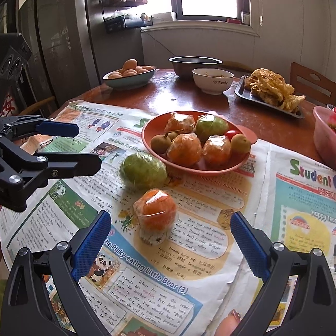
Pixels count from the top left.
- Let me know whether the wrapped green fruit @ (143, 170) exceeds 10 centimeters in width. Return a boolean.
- false
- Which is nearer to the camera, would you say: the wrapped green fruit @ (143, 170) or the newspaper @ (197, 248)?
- the newspaper
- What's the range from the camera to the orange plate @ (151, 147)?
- 20.6 centimeters
